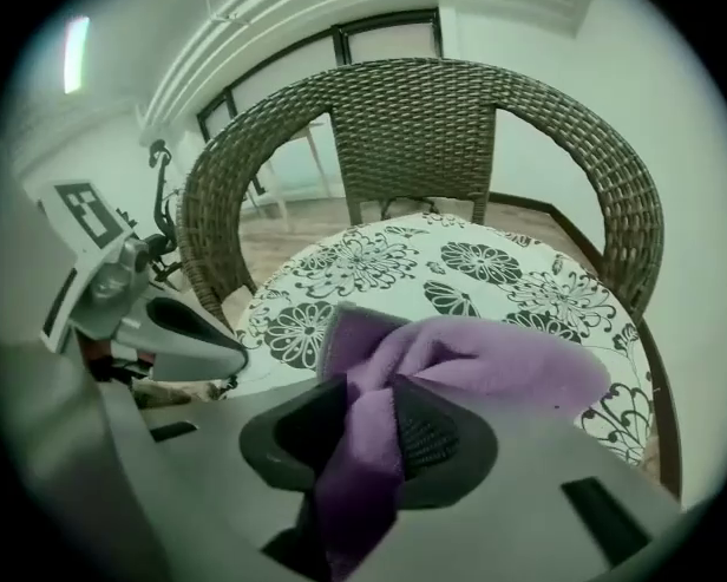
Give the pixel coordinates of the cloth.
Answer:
[460,363]

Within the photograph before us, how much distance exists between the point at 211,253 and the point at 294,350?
14.4cm

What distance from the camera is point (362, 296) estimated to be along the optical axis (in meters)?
0.183

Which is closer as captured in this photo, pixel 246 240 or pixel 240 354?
pixel 240 354

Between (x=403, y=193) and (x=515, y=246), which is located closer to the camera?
(x=515, y=246)

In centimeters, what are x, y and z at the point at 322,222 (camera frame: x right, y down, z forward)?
(-32.1, -53.5, 132.6)

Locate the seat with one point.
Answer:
(485, 268)

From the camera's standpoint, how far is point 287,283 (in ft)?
0.689

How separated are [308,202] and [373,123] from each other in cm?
182.5

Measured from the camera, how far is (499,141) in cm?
94.1

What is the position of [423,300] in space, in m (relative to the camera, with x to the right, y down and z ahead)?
(0.058, 0.009, 0.167)

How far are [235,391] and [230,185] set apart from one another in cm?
24.1

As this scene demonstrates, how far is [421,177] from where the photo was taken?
268 millimetres

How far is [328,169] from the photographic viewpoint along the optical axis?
1.722 metres

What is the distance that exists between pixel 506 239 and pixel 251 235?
181.4 centimetres

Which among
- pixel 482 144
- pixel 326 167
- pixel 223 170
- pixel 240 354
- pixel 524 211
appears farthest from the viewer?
pixel 326 167

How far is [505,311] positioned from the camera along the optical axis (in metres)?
0.141

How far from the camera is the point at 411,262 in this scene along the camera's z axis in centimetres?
21.8

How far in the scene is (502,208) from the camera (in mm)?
1194
